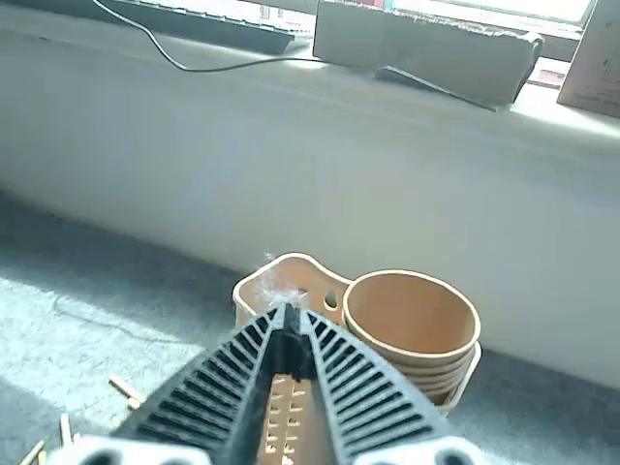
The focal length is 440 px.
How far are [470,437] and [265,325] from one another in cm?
35.0

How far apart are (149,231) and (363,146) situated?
32.0 cm

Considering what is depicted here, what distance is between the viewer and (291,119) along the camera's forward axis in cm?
44.7

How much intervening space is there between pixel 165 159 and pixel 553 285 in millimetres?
450

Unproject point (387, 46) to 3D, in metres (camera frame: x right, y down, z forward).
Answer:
(0.055, -0.156, 0.368)

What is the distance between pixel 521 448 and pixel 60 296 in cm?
48.8

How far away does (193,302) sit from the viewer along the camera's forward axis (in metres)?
0.50

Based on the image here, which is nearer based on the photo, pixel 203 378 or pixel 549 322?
pixel 203 378

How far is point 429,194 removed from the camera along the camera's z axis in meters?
0.44

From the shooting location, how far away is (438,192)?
1.423 feet

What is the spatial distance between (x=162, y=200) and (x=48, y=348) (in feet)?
0.70

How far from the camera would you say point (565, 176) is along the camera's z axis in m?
0.39

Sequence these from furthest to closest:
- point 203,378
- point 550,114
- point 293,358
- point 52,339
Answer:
1. point 52,339
2. point 550,114
3. point 293,358
4. point 203,378

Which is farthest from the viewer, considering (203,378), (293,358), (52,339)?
(52,339)

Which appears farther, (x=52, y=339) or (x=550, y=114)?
(x=52, y=339)

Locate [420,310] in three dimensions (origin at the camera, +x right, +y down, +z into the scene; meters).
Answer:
(0.062, 0.048, 0.273)

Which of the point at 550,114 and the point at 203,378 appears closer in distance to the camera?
the point at 203,378

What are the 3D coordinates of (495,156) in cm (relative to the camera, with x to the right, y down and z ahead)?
(15.9, -7.0, 39.8)

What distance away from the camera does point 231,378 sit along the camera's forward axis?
0.317ft

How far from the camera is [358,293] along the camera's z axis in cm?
25.9

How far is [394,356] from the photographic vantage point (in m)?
0.22

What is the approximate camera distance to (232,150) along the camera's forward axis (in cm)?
48.7

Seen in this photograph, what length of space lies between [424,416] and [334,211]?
1.316 feet
